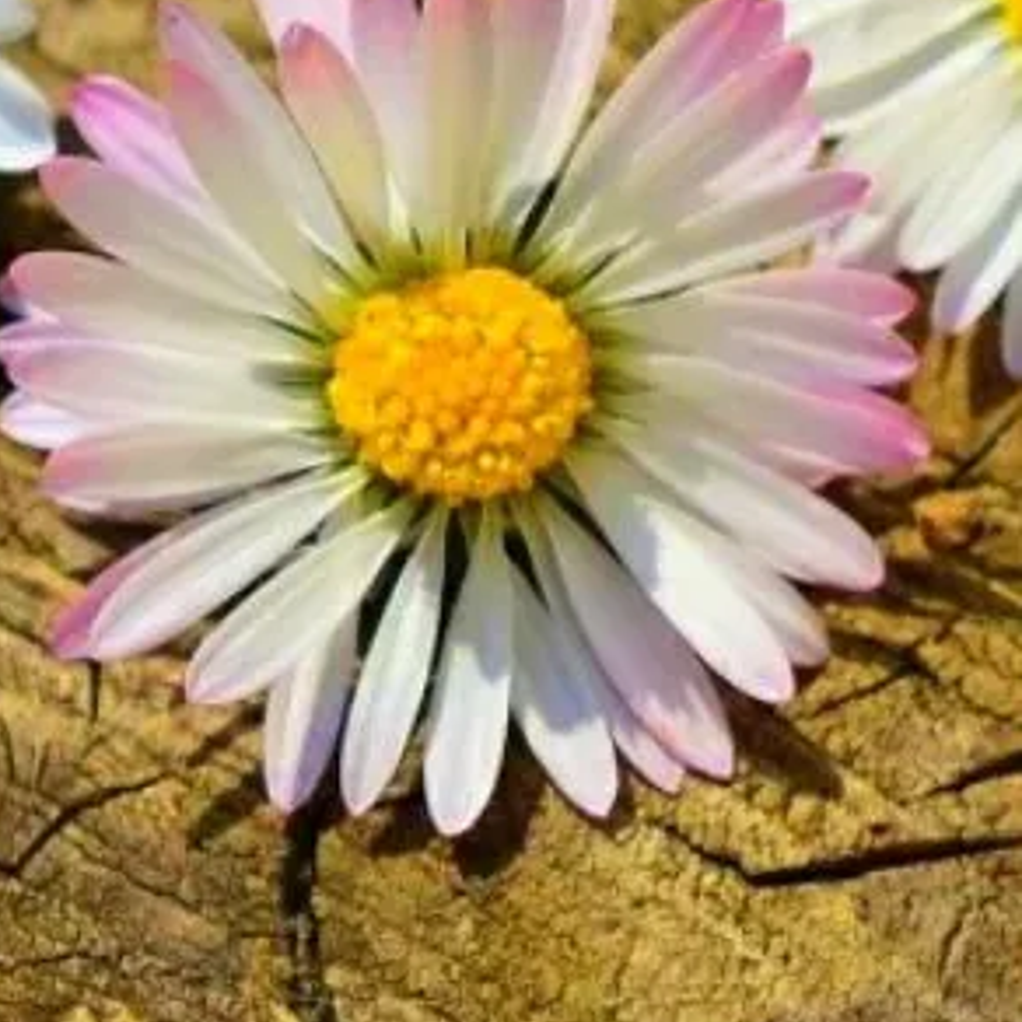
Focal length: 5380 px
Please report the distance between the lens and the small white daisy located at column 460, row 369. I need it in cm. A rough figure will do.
Depth: 15 cm.

